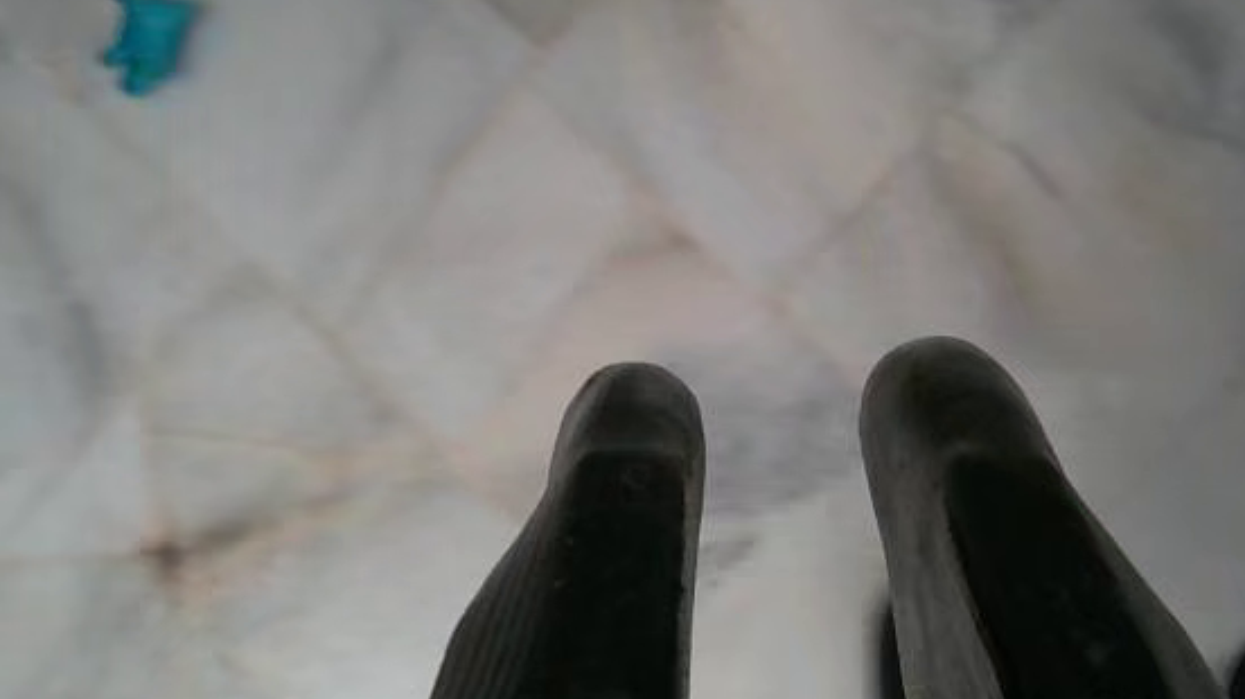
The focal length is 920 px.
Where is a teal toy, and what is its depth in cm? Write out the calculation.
Location: (159, 21)
Edges: (117, 33), (181, 54)
Span in pixels = √((181 − 117)² + (54 − 33)²) = 67 px
Real span ≈ 5.6 cm
Distance = focal length × real span ÷ span in pixels = 920 × 5.6 ÷ 67 = 76.9 cm
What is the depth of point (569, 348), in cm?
71.8
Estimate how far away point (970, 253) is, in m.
0.681
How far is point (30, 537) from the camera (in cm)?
79.0
